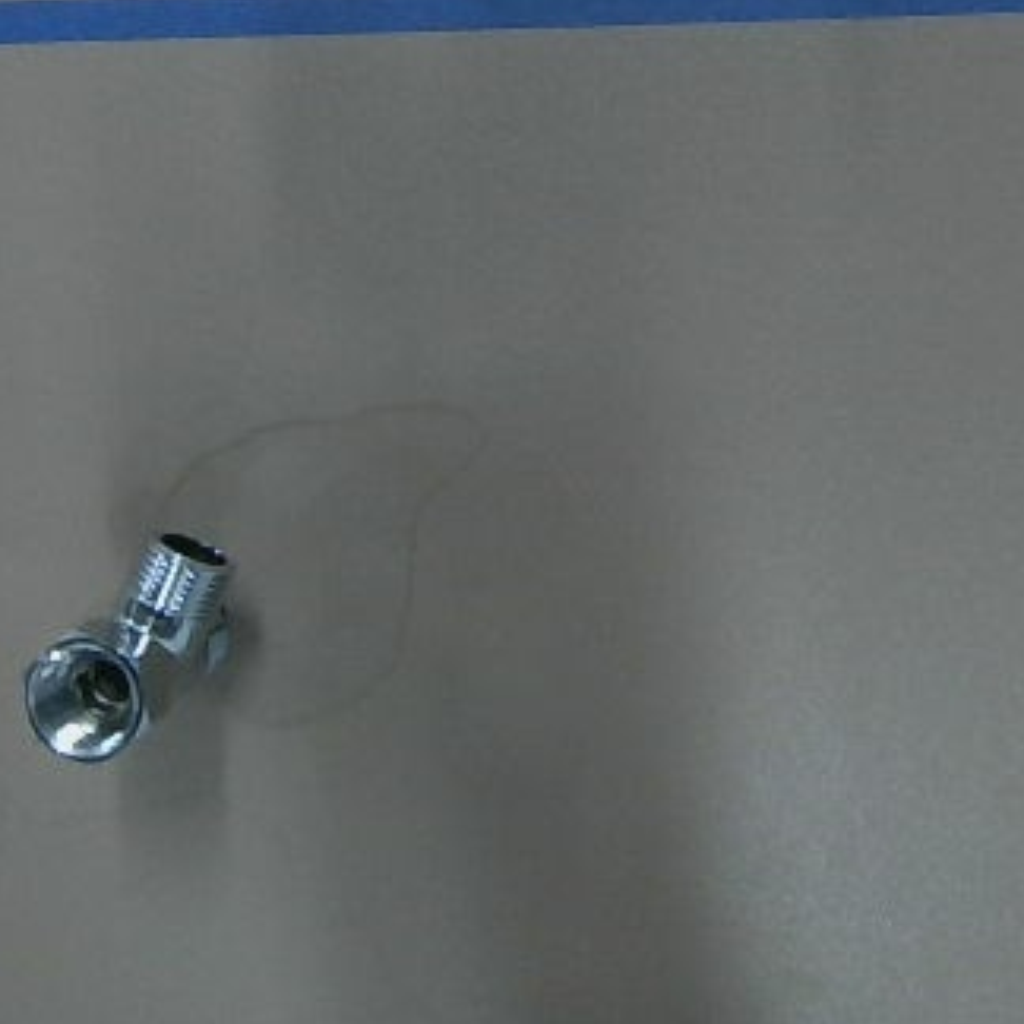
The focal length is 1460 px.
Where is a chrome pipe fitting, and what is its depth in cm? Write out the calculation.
Pixel: (112, 674)
Edge pixels: (45, 744), (229, 561)
Span in pixels = sqrt((229 - 45)^2 + (744 - 561)^2) = 260 px
Real span ≈ 5.0 cm
Depth = focal length * real span / span in pixels = 1460 * 5.0 / 260 = 28.1 cm
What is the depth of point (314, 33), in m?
0.336
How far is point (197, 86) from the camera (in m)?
0.339
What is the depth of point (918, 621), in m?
0.324
